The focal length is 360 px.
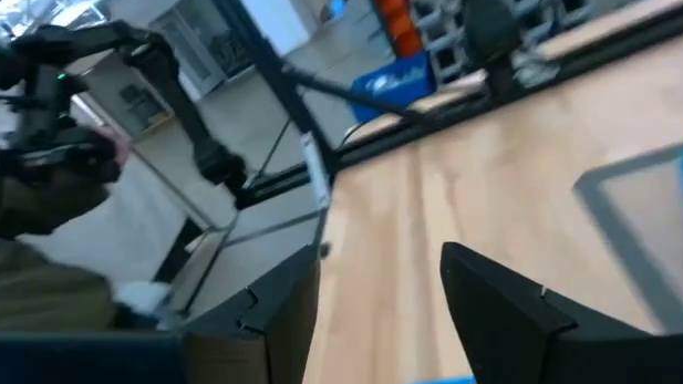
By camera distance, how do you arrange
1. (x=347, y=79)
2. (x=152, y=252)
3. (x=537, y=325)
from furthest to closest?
(x=347, y=79) > (x=152, y=252) > (x=537, y=325)

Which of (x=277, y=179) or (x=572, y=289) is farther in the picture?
(x=277, y=179)

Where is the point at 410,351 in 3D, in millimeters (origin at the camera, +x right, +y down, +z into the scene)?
(73, 170, 377)

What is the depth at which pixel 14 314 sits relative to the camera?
508mm

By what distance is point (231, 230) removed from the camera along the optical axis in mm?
2836

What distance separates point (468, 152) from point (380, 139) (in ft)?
0.69

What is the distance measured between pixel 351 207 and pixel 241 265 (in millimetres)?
1905

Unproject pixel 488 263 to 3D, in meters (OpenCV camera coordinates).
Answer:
(0.036, 0.018, 0.087)

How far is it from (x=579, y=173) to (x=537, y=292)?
1.483 feet

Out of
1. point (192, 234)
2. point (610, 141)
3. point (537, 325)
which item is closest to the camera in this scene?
point (537, 325)

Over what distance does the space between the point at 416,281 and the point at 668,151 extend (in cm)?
32.2

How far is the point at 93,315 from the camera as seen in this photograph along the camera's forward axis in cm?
59.6

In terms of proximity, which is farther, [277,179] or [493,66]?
[277,179]

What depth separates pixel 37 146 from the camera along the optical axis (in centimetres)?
47.3

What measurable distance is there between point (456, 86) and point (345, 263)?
1.542ft

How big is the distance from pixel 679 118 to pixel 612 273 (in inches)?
9.58

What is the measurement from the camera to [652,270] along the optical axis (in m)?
0.32

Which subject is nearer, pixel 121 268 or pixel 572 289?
pixel 572 289

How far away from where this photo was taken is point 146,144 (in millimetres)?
4499

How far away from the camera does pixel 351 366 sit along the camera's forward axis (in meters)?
0.40

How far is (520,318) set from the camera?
6.4 cm

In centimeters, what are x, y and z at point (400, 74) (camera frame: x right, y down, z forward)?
(40.7, -81.3, 247.8)

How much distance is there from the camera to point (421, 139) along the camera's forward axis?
0.70 m
